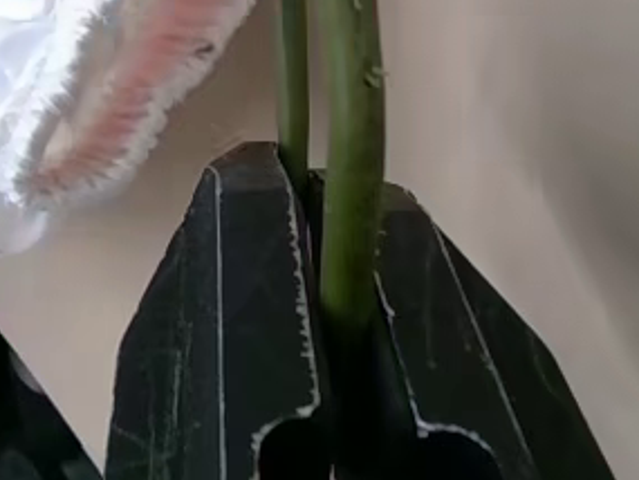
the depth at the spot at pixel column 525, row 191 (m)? about 0.126 meters
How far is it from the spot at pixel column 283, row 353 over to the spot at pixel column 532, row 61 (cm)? about 7.4 centimeters
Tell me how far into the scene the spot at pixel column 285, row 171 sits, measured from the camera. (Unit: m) about 0.081 meters
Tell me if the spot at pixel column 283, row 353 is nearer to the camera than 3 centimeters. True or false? false
